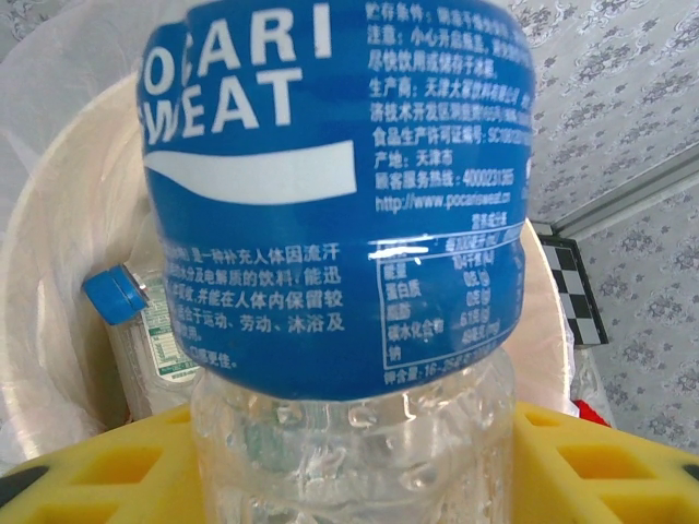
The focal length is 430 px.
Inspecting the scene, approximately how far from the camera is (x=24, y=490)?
5.7 cm

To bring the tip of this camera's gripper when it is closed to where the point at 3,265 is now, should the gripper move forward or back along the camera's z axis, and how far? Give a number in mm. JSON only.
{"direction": "forward", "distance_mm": 40}

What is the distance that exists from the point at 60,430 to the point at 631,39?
52.2 centimetres

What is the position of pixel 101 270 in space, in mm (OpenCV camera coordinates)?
(-142, 4, 238)

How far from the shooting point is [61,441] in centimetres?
13.0

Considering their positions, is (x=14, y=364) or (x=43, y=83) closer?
(x=14, y=364)

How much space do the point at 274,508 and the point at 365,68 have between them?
6.2 centimetres

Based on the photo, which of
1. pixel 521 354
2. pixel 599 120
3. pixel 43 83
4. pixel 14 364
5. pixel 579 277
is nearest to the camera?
pixel 14 364

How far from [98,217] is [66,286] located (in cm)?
3.8

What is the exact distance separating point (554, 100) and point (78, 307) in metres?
0.490

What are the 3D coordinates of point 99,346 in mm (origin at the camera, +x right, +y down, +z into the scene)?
(-150, 49, 250)

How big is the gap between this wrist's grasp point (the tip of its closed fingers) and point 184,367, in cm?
19.1

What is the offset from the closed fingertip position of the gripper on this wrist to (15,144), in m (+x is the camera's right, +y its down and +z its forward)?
(-0.118, -0.076, 0.053)

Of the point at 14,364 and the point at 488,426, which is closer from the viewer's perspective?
the point at 488,426

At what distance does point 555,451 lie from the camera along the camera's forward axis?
6.6cm

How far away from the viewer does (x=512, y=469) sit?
0.075 m

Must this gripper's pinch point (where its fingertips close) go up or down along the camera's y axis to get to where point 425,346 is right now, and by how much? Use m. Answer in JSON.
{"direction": "up", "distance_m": 0.023}

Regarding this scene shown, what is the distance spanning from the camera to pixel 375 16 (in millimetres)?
51

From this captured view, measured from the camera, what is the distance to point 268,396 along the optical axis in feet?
0.200

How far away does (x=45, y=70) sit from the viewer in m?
0.152

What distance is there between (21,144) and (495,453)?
17.4cm

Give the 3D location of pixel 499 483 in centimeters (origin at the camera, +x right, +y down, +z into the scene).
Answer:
(2.5, 3.8, 7.3)

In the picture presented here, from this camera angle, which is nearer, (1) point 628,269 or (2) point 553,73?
(2) point 553,73

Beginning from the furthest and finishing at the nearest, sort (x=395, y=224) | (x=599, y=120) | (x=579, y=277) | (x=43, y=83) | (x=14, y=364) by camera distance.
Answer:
(x=579, y=277) → (x=599, y=120) → (x=43, y=83) → (x=14, y=364) → (x=395, y=224)

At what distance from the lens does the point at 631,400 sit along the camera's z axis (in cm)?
70.9

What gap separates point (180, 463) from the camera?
0.064 meters

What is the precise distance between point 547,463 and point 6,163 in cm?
17.8
